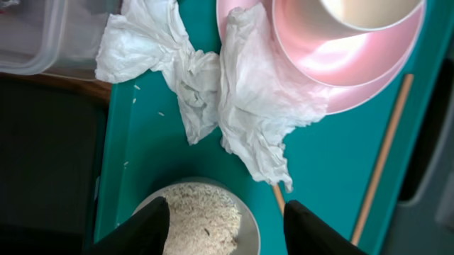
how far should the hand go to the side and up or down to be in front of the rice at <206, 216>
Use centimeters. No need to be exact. 2 centimetres left and 12 centimetres down to line up with the rice at <206, 216>.
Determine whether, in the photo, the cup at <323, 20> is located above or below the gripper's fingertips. In the photo, the cup at <323, 20> is above the gripper's fingertips.
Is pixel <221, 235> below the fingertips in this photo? Yes.
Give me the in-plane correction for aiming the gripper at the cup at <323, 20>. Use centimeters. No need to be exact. Go 6 centimetres right and 7 centimetres up.
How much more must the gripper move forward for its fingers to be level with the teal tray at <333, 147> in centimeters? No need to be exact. About 14 centimetres along the axis.
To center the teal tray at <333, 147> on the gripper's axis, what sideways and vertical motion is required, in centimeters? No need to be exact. To line the gripper up with the teal tray at <333, 147> in its own frame, it should move 11 centimetres right and 5 centimetres down.
